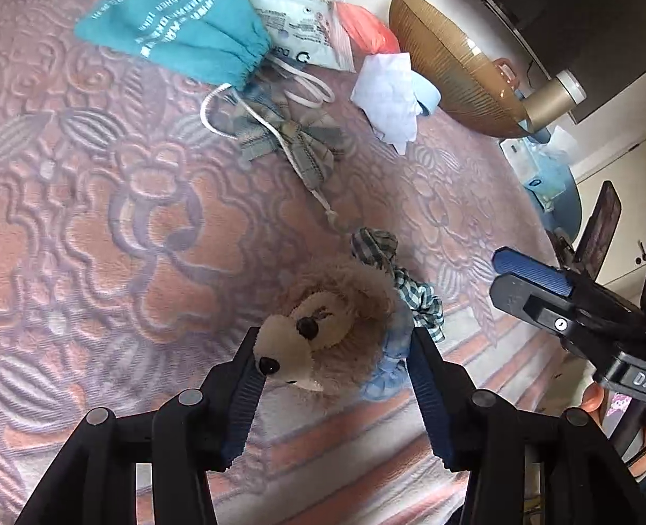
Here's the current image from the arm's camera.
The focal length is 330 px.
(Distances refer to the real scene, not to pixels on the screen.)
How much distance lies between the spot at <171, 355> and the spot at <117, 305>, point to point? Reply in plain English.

The direct distance between the spot at <171, 355> and the spot at <117, 305> works out to 27 mm.

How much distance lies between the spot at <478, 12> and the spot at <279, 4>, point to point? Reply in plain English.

The direct distance between the spot at <478, 12> and the spot at <279, 4> works out to 551 mm.

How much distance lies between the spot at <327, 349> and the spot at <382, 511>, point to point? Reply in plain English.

The direct distance between the spot at <327, 349> and the spot at <382, 511> works out to 94 mm.

